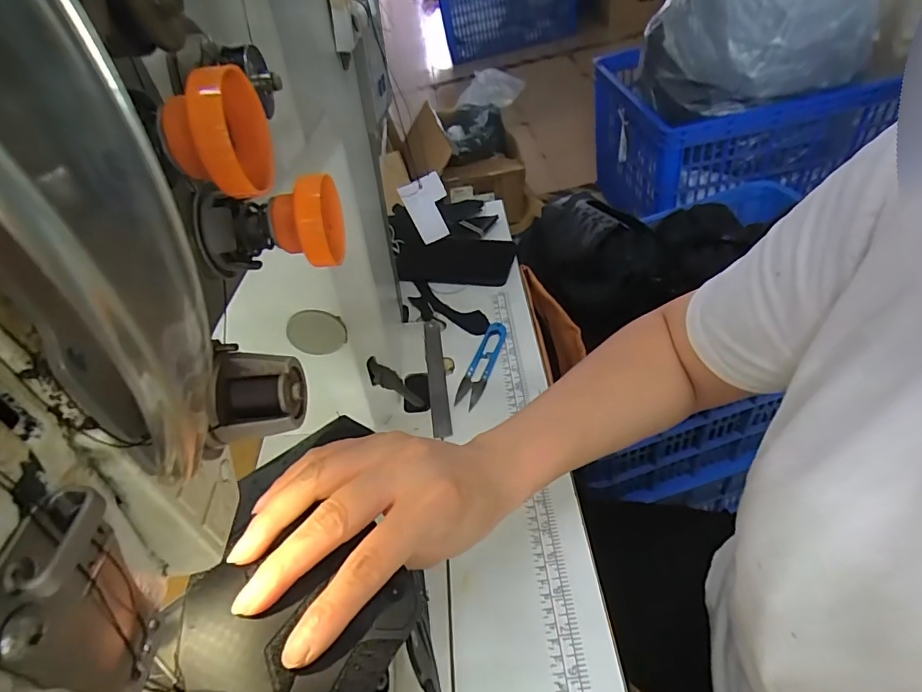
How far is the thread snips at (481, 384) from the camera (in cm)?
52.6
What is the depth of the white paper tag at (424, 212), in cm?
44.0
